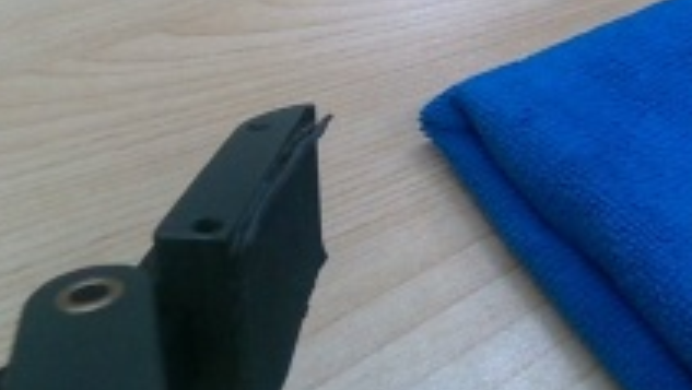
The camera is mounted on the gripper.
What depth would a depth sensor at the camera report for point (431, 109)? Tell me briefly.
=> Depth: 17.5 cm.
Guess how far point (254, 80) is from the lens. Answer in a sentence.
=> It's 20.0 cm away.
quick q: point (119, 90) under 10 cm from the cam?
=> no
